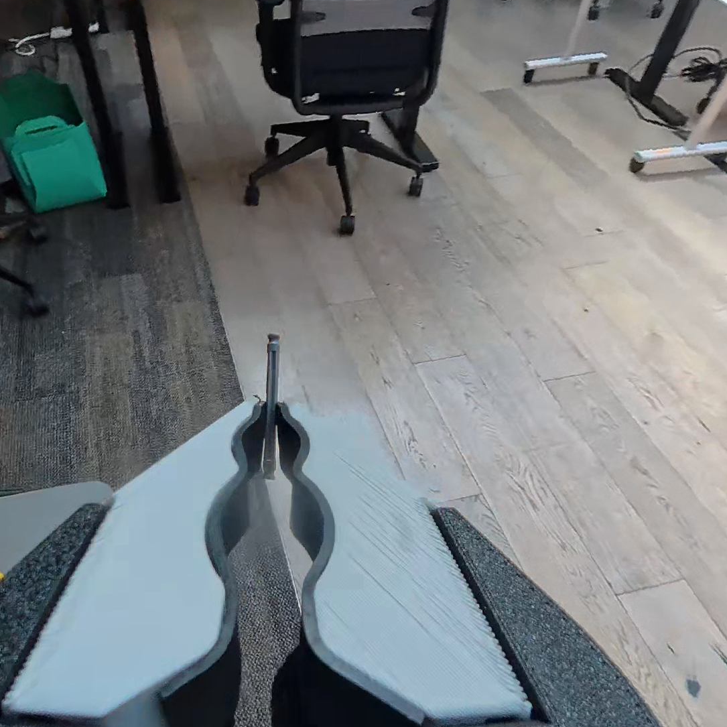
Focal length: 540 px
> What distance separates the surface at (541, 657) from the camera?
0.07 metres
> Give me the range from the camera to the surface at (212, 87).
2.87 metres
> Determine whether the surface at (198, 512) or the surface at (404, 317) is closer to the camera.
The surface at (198, 512)
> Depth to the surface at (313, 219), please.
2.12 metres
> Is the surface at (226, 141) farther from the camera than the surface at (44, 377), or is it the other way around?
The surface at (226, 141)
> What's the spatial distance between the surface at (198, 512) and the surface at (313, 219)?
2.11 metres
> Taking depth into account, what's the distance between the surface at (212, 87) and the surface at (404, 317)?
1.85 metres
